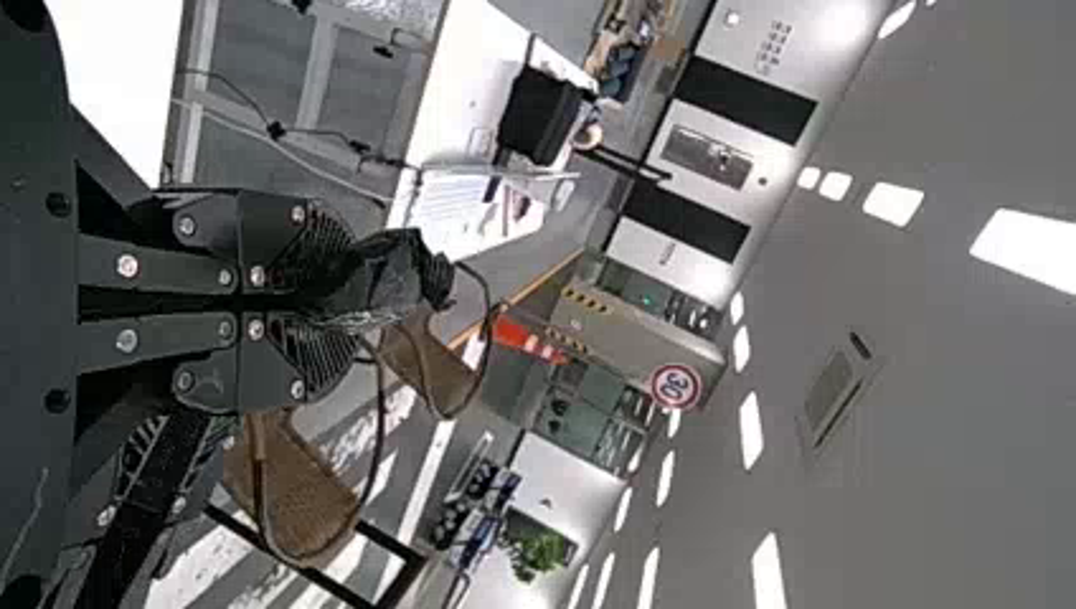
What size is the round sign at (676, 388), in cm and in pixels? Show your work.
True span ≈ 43.8 cm
Edges: (650, 388), (701, 388)
Apparent span = 701 − 650 = 51 px
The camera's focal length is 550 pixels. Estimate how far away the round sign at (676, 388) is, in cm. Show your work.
Distance from the camera = focal length × true span ÷ apparent span = 550 × 43.8 ÷ 51 = 472.4 cm
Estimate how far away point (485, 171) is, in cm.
128.0
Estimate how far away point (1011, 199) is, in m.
2.936
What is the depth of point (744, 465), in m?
5.151
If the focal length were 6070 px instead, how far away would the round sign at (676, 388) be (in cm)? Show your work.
Distance from the camera = focal length × true span ÷ apparent span = 6070 × 43.8 ÷ 51 = 5213.1 cm
